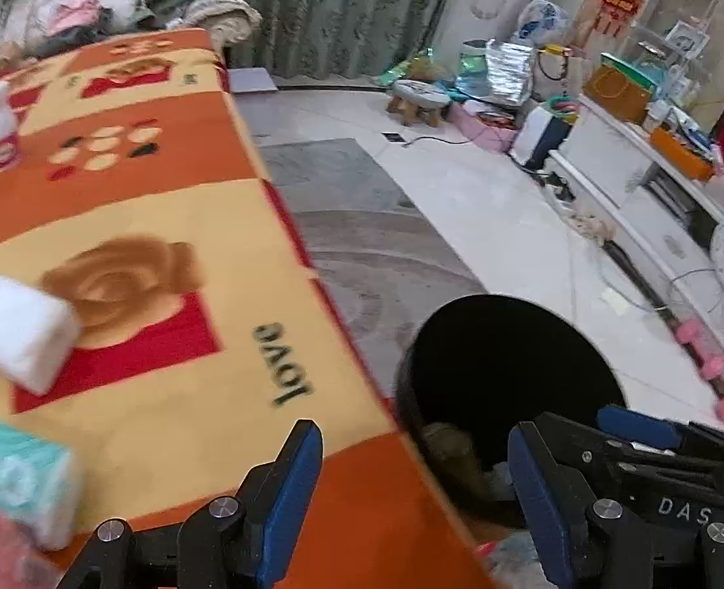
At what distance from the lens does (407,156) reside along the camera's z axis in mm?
1527

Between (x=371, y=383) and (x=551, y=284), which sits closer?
(x=371, y=383)

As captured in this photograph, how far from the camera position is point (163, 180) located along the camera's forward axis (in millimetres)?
348

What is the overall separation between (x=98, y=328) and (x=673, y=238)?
1.634 meters

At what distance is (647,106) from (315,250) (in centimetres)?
137.1

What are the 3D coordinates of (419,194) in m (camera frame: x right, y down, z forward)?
(0.189, -0.341, 1.342)

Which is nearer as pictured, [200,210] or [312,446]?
[312,446]

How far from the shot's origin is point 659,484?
0.349ft

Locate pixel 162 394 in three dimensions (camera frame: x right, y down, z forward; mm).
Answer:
(-119, 55, 214)

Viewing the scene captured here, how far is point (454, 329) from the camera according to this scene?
1.115 feet

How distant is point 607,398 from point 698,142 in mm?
1440

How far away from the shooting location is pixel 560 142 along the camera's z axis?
1.584 meters

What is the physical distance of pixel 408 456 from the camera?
22.1cm

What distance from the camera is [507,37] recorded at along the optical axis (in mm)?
1808

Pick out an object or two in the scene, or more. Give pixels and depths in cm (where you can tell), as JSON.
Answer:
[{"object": "tabletop", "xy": [171, 220], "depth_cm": 31.3}, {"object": "white tissue pack", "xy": [21, 333]}, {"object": "teal tissue pack", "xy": [20, 488]}]

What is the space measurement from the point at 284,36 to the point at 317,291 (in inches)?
79.17

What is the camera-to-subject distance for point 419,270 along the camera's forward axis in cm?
107.3

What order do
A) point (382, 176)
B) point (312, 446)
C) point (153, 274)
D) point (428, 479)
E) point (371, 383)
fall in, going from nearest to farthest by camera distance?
1. point (312, 446)
2. point (428, 479)
3. point (371, 383)
4. point (153, 274)
5. point (382, 176)
